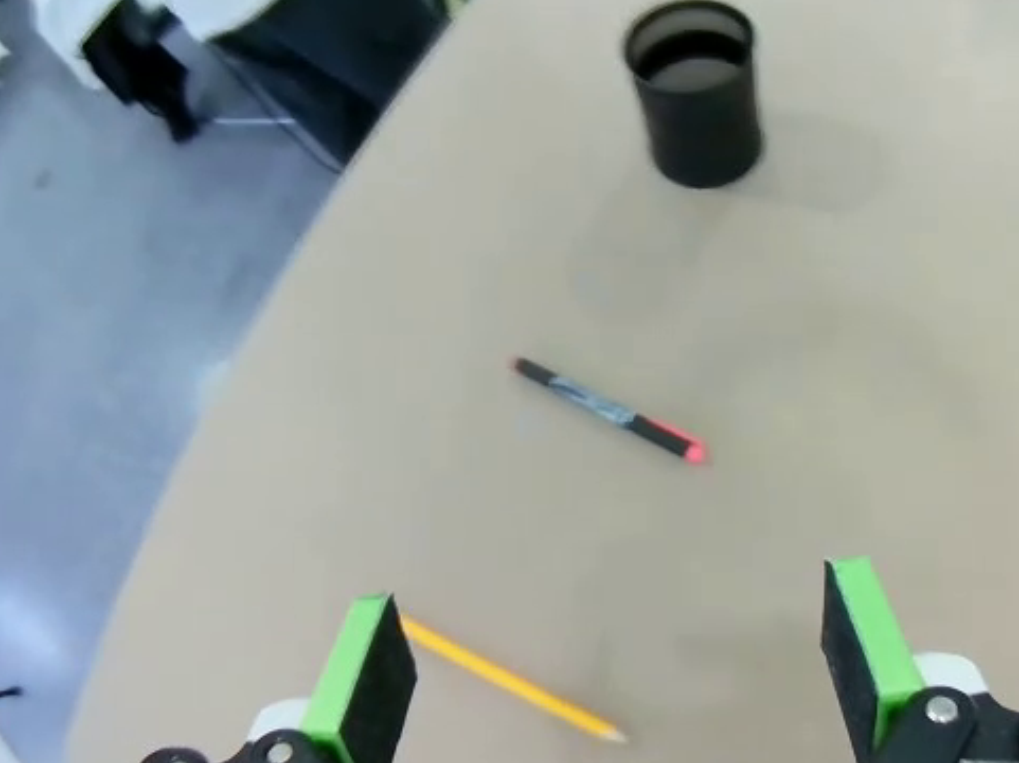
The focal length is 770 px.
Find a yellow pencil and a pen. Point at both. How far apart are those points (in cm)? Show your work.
Yellow pencil: pixel (560, 706), depth: about 41.0 cm
Pen: pixel (668, 437), depth: about 45.0 cm
Offset in the image plane: about 16.4 cm
Depth offset = 45.0 - 41.0 = 4.0 cm
Total distance = sqrt(offset in the image plane^2 + depth offset^2) = sqrt(16.4^2 + 4.0^2) = 16.9 cm
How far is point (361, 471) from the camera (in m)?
0.494
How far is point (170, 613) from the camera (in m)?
0.488
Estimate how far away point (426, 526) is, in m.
0.471
